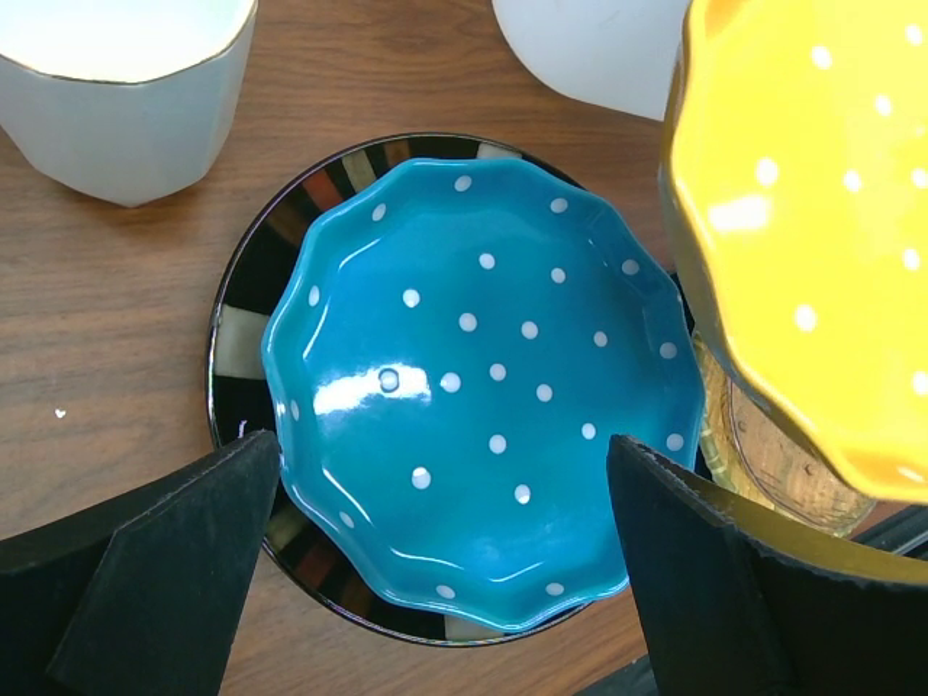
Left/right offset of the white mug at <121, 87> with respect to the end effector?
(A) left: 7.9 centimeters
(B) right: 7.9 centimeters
A
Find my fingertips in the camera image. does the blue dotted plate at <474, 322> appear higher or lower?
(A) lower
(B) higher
B
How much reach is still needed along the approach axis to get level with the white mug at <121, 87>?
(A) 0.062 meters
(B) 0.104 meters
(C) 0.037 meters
A
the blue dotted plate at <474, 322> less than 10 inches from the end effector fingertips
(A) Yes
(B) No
A
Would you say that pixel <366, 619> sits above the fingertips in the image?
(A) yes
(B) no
B
